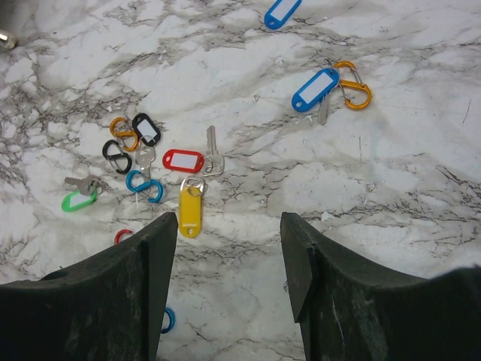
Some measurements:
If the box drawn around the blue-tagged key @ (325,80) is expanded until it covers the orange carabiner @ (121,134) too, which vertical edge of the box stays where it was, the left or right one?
right
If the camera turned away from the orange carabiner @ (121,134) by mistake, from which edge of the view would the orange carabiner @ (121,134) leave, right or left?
left
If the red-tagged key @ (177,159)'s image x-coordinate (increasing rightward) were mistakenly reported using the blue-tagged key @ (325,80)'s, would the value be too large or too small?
too large
